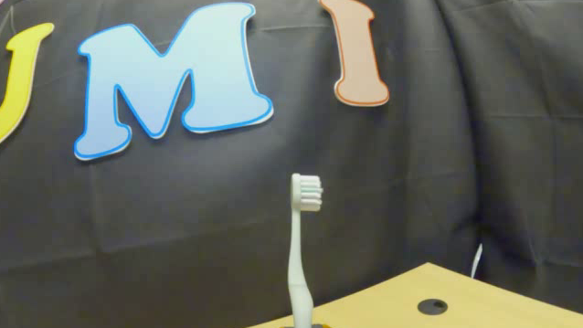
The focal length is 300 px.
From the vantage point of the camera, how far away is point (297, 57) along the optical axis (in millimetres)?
709

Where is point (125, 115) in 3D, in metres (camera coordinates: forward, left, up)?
(0.556, 0.356, 0.133)

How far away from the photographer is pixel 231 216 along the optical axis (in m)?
0.60

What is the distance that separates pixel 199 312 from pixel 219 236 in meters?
0.20

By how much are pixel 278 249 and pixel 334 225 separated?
15.7cm

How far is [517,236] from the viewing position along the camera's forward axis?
2.194ft

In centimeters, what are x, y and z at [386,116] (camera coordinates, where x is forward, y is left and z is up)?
(78.5, -26.4, 15.9)

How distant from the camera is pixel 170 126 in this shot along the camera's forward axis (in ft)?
1.92

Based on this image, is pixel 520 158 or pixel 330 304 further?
pixel 520 158

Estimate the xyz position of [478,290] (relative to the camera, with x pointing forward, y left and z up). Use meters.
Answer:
(0.466, -0.396, -0.285)

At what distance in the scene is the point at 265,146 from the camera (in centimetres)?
65.1

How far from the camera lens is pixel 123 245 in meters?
0.51

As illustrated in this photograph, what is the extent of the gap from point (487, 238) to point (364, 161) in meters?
0.54

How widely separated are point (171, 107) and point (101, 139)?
16.9 cm

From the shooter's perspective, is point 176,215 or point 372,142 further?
point 372,142

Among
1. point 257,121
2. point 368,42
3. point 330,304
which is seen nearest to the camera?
point 330,304

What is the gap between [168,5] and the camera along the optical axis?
61.0 cm

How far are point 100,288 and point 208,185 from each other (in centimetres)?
35.5

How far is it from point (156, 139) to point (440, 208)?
0.82 meters

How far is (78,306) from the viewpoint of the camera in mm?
439

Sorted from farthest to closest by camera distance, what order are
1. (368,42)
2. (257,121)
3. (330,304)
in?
(368,42) → (257,121) → (330,304)

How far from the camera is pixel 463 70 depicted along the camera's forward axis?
85.4 cm

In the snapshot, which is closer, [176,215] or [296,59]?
[176,215]
